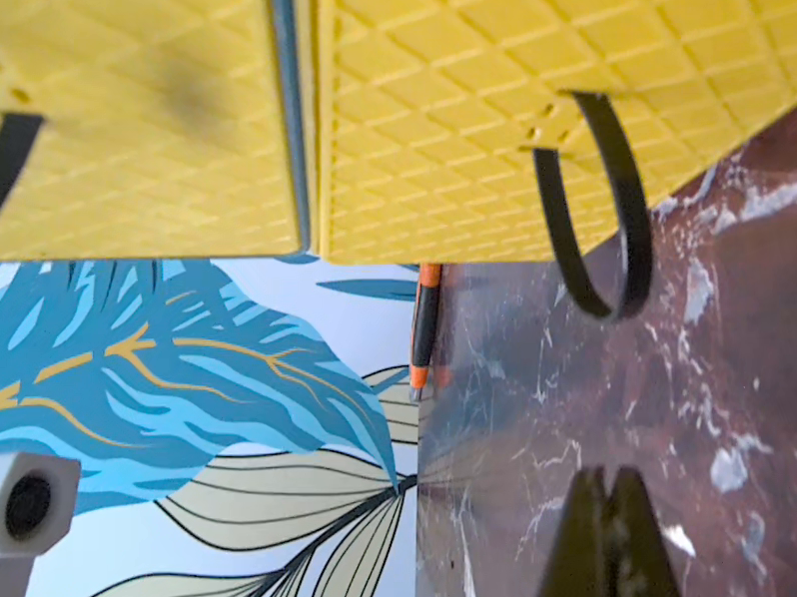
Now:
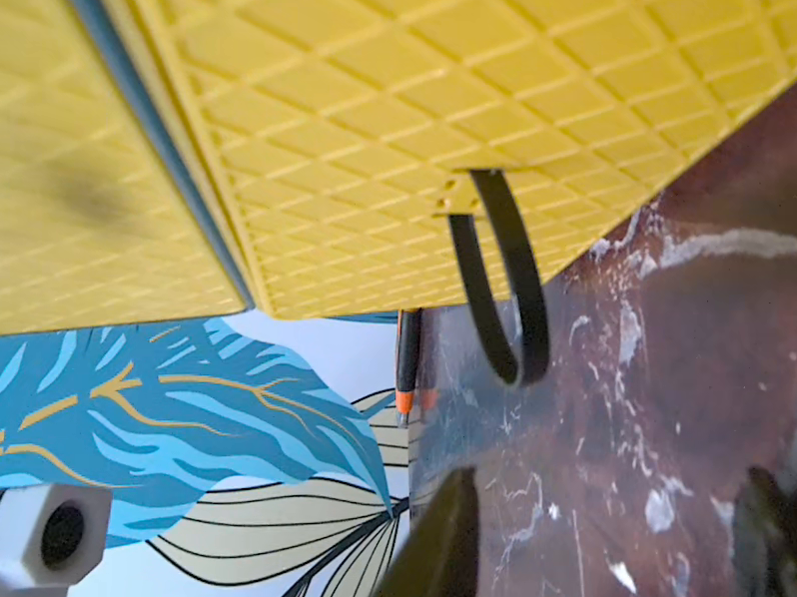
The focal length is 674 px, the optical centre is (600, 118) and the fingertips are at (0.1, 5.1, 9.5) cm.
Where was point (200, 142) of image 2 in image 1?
[320, 31]
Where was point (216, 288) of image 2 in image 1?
[279, 220]
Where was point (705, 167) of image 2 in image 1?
out of view
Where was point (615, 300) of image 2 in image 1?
[682, 259]
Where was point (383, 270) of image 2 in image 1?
[449, 212]
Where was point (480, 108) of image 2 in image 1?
[613, 11]
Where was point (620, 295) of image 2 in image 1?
[689, 252]
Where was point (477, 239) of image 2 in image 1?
[561, 177]
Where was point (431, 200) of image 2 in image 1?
[524, 128]
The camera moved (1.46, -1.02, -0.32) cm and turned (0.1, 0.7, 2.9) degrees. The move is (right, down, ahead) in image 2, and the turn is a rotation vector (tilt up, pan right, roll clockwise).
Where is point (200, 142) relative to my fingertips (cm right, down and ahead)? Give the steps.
Match in image 1: (320, 31)
Lens distortion: small
Corrected for the turn = (320, 31) rotated by (-0.1, -0.7, -2.9) degrees = (306, 46)
Disparity in x = 306 - 200 = 106 px
Pixels from centre = 306 - 600 = -294 px
Depth = (focal length * move right - pixels from centre * move ahead) / disparity = (674 * 1.46 - (-294) * (-0.32)) / 106 = (984.04 - 94.08) / 106 = 889.96 / 106 = 8.4 cm
Right of the camera = (x - centre x) * depth / focal length = (200 - 600) * 8.4 / 674 = -5.0 cm
Down from the camera = (y - centre y) * depth / focal length = (142 - 118) * 8.4 / 674 = 0.3 cm
Offset = (right, down, depth) - fingertips = (-5.0, 0.3, 8.4) - (0.1, 5.1, 9.5) = (-5.1, -4.8, -1.1) cm
Is that point where the fingertips would close? no
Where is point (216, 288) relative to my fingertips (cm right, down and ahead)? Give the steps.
Match in image 1: (279, 220)
Lens distortion: small
Corrected for the turn = (279, 220) rotated by (-0.1, -0.7, -2.9) degrees = (274, 238)
Disparity in x = 274 - 216 = 58 px
Pixels from centre = 274 - 600 = -326 px
Depth = (focal length * move right - pixels from centre * move ahead) / disparity = (674 * 1.46 - (-326) * (-0.32)) / 58 = (984.04 - 104.32) / 58 = 879.72 / 58 = 15.2 cm
Right of the camera: about -8.7 cm
Down from the camera: about 3.6 cm
Offset = (right, down, depth) - fingertips = (-8.7, 3.6, 15.2) - (0.1, 5.1, 9.5) = (-8.8, -1.5, 5.7) cm
Is that point where the fingertips would close? no
